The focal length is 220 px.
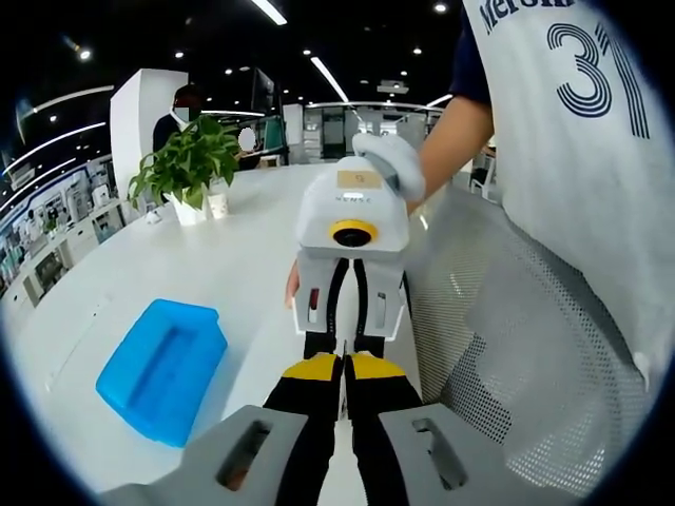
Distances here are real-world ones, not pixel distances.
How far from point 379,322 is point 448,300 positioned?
0.14 metres

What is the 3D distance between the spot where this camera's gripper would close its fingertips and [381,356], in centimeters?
4.2

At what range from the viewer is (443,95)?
4.18 metres

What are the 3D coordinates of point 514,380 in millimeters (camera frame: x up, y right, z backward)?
(-110, 152, -128)

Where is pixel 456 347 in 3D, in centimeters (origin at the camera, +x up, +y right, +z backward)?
(-10.2, 12.7, -20.9)

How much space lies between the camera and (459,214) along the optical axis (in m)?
0.28

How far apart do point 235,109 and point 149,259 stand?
548.8 centimetres

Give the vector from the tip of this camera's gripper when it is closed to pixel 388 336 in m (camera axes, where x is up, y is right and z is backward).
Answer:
(0.000, 0.030, -0.034)

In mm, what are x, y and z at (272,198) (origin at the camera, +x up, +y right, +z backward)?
(211, -257, -788)

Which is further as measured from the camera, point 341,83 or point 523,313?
point 341,83

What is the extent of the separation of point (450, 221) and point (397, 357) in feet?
0.65

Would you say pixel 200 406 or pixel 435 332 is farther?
pixel 435 332

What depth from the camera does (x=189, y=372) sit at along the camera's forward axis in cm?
15.5

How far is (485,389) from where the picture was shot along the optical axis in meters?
0.15

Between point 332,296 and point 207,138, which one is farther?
point 207,138

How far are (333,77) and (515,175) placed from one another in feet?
17.70

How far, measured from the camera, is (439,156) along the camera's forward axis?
9.62 inches

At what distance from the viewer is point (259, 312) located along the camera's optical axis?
28.8cm

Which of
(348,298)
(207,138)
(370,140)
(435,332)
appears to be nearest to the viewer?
(370,140)

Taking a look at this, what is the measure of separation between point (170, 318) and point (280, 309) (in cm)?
16.5

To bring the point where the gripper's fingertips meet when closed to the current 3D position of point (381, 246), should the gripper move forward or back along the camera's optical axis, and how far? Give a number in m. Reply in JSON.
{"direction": "forward", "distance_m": 0.026}

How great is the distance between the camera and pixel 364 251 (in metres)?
0.16

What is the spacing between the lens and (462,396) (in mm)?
164

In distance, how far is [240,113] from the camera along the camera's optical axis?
4283 mm

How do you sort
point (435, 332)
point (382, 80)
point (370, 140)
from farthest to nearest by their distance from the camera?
point (382, 80)
point (435, 332)
point (370, 140)

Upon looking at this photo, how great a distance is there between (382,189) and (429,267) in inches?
8.92

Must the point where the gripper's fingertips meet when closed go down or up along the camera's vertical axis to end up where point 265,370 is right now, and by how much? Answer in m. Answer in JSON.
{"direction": "down", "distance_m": 0.066}
